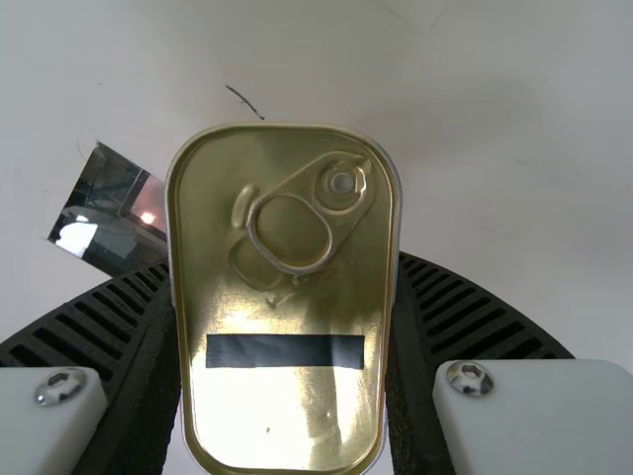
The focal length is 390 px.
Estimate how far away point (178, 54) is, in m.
0.177
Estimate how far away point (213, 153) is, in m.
0.084
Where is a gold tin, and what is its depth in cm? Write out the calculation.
Pixel: (297, 402)
Edges: (173, 299), (394, 299)
Size in the image = 394 - 173 = 221 px
Physical size ≈ 5.1 cm
Depth = focal length * physical size / size in the image = 390 * 5.1 / 221 = 9.0 cm
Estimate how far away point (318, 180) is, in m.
0.086
